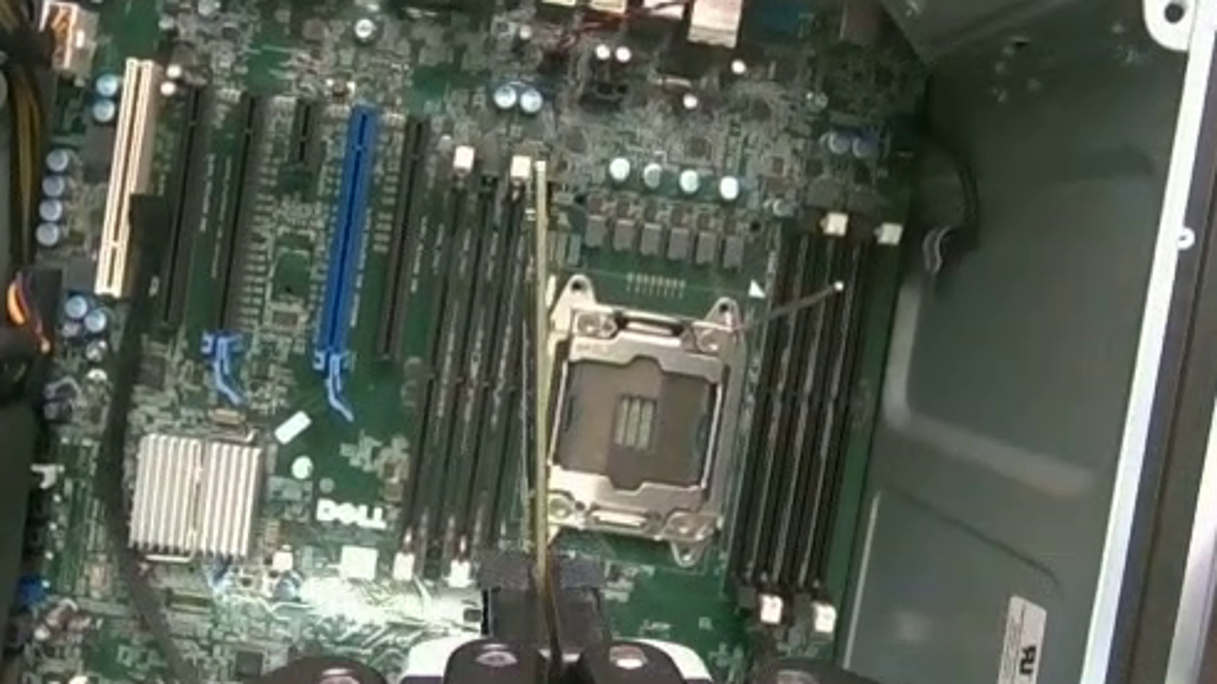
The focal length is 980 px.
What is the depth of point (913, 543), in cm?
33.3
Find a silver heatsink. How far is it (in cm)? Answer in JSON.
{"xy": [197, 489], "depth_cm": 36.1}
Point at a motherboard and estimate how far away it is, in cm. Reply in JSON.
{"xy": [345, 372], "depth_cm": 36.5}
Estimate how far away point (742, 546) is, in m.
0.369
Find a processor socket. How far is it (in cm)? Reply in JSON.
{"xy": [643, 380], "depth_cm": 36.5}
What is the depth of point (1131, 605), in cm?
22.3
